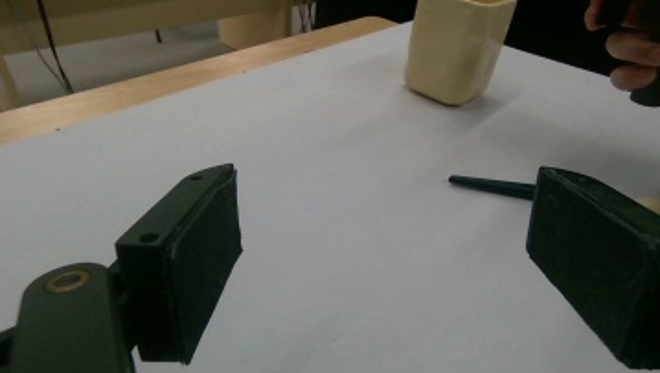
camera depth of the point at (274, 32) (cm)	202.5
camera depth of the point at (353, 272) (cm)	25.0
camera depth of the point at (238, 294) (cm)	23.0
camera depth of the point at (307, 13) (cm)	191.7
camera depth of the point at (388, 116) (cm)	41.2
